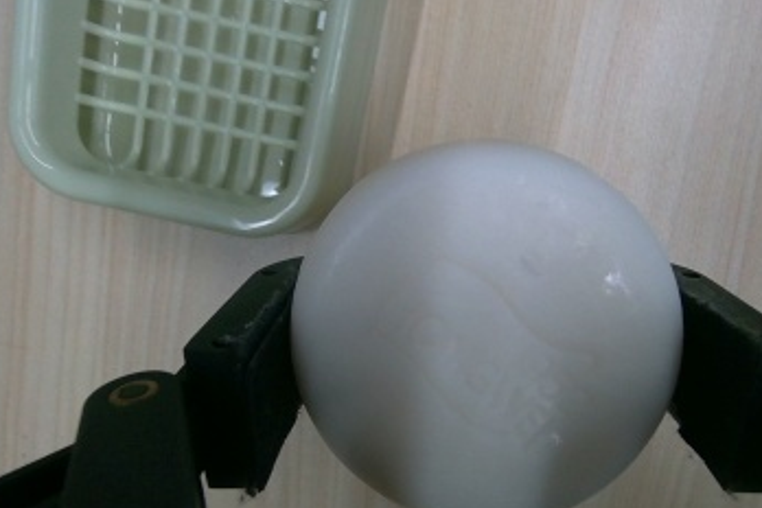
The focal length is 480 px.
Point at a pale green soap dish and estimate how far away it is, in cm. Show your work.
Location: (191, 95)
Edges: (12, 114), (362, 114)
Span in the image = 362 − 12 = 350 px
Actual span ≈ 9.2 cm
Depth = focal length × actual span / span in the image = 480 × 9.2 / 350 = 12.6 cm
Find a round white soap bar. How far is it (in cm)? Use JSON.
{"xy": [487, 320], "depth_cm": 6.9}
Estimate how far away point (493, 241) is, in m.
0.068
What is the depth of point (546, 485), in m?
0.072
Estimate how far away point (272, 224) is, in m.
0.124
